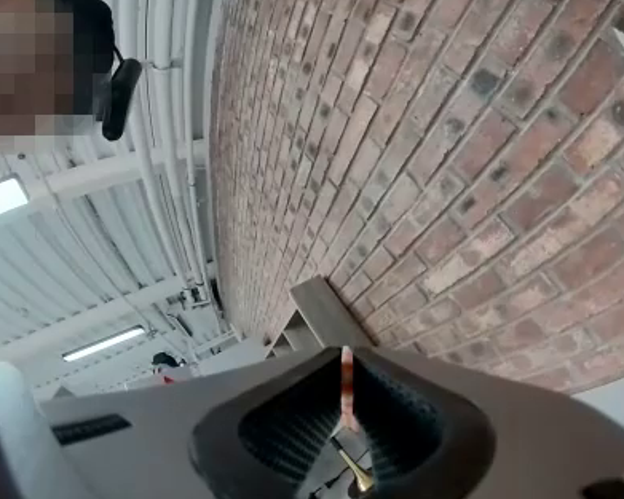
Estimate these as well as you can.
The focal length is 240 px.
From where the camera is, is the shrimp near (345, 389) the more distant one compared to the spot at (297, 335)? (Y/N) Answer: N
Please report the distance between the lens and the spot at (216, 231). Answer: 2150 mm
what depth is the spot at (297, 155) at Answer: 707 mm
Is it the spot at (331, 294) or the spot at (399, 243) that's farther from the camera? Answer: the spot at (331, 294)
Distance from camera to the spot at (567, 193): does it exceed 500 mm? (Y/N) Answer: N
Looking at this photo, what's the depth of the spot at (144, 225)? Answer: 2185 mm
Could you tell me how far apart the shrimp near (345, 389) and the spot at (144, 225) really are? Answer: 2690 mm
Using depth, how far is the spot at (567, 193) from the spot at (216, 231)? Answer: 2286 mm
